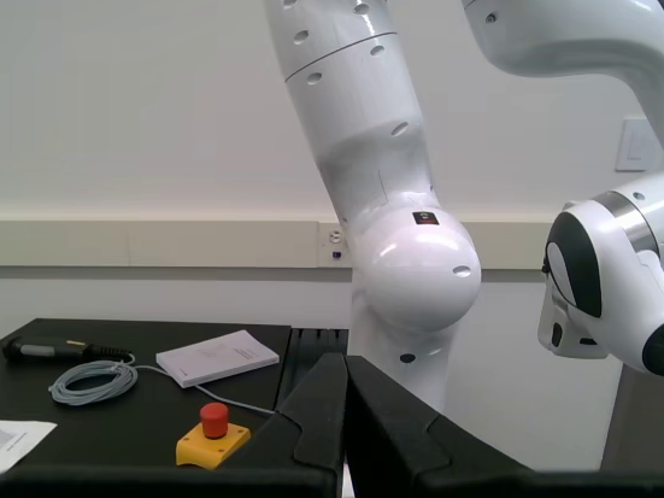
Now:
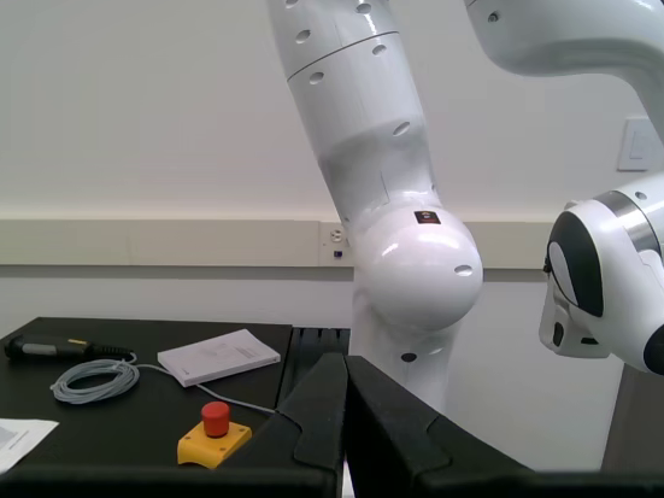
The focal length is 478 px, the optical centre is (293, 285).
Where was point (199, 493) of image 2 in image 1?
on the gripper
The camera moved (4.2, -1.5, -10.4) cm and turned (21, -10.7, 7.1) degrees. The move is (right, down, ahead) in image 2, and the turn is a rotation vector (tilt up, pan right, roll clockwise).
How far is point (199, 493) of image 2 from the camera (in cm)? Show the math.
In image 1: it moves with the camera, so can't triangulate
Estimated depth ~ 3.4 cm
